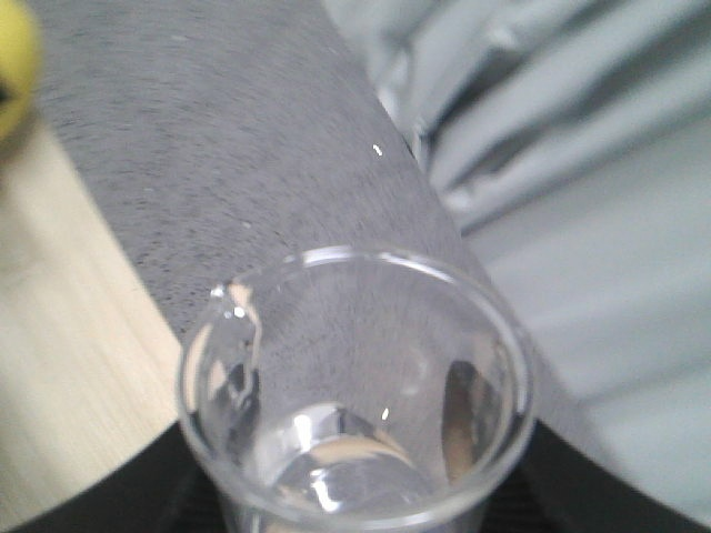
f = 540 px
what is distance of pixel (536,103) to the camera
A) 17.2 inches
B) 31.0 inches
A
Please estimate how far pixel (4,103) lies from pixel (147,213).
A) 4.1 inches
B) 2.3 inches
A
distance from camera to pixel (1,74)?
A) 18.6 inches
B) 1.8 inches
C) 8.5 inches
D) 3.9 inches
C
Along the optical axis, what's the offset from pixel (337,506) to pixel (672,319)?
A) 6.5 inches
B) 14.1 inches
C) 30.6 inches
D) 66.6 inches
B
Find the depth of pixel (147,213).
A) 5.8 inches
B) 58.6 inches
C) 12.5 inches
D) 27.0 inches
C
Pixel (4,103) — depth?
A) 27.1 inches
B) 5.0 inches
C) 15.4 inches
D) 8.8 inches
D
